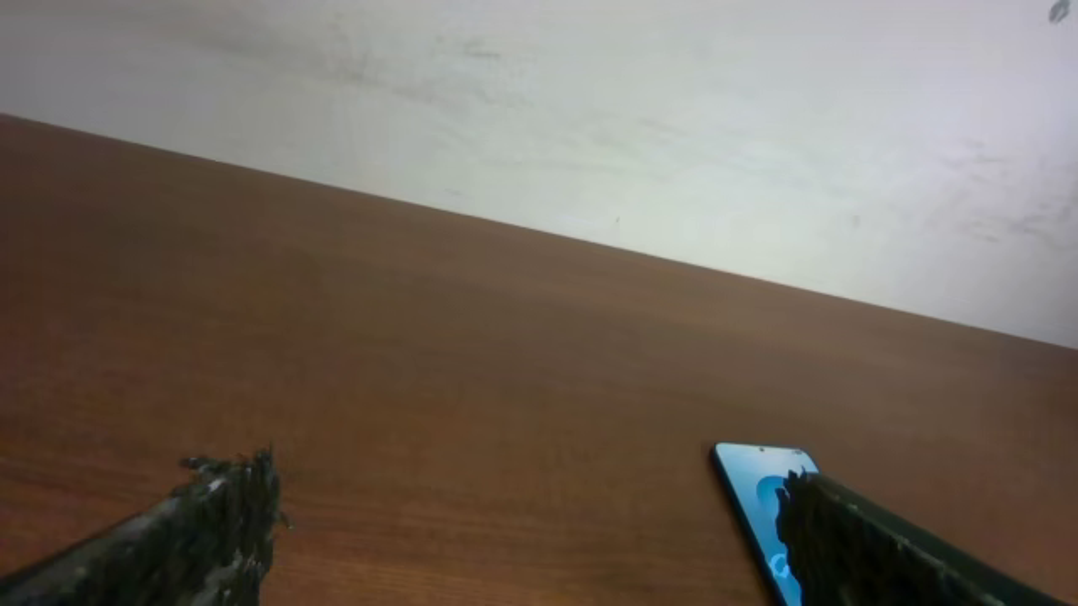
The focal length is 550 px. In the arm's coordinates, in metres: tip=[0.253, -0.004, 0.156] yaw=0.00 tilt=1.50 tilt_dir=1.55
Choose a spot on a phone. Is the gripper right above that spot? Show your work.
Phone: pixel (753, 465)
Where the gripper would land: below the picture
Gap right in the picture ≈ 0.181 m
Gap up in the picture ≈ 0.191 m
Picture right, in the arm's axes = (cos(yaw), sin(yaw)) = (cos(0.00), sin(0.00)) = (1.000, 0.000)
Picture up, in the arm's axes = (-sin(yaw), cos(yaw)) = (0.000, 1.000)
Move = gap right * picture right + gap up * picture up = 0.181 * (1.000, 0.000) + 0.191 * (0.000, 1.000) = (0.181, 0.191) m
New position = tip + move = (0.253, -0.004) + (0.181, 0.191) = (0.434, 0.187) m
Distance to move = sqrt(0.181^2 + 0.191^2) = 0.263 m
Lined up (within 0.02 m)? 0.263 >= 0.02, so no
